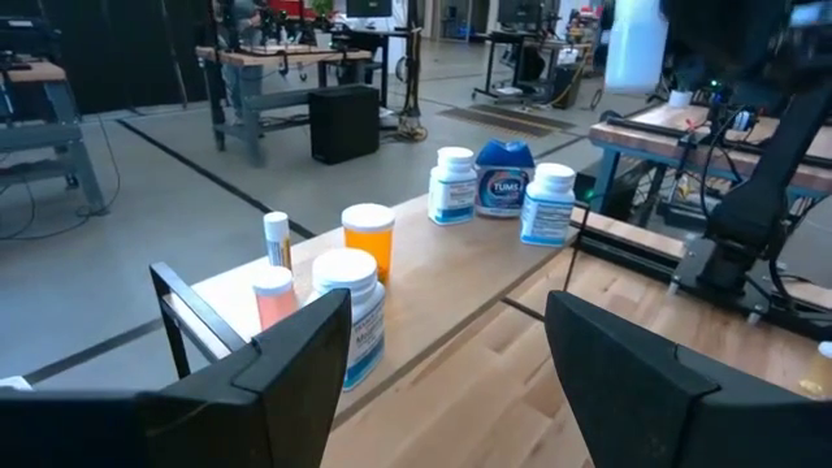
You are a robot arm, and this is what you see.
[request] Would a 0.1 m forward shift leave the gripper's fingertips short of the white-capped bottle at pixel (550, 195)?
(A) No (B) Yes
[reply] B
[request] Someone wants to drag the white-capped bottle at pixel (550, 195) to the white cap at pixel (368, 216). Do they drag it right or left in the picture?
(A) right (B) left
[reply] B
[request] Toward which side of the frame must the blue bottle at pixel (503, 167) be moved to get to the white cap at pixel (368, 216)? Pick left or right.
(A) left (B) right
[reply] A
